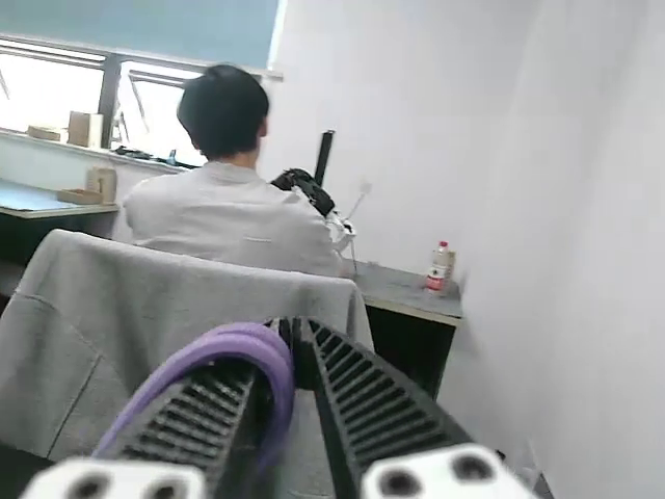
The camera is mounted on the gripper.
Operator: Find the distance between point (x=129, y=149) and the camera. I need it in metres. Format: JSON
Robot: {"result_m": 2.621}
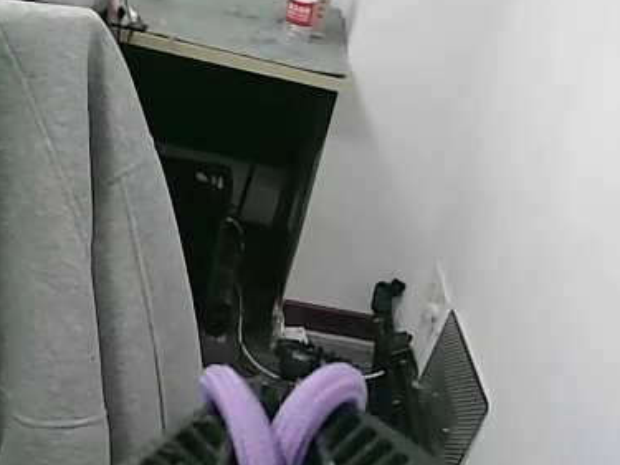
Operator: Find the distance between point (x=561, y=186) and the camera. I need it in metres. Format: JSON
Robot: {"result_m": 1.015}
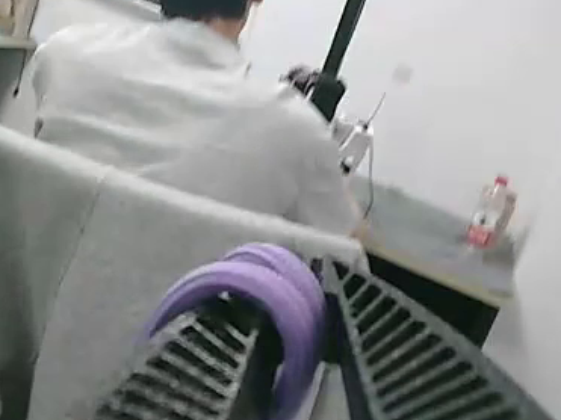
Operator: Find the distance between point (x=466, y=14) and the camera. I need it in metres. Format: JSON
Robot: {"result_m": 1.973}
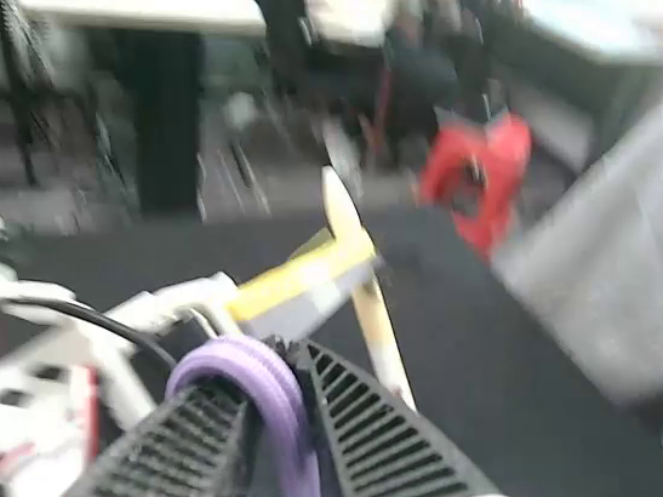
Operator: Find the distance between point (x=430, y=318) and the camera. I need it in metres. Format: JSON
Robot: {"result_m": 0.561}
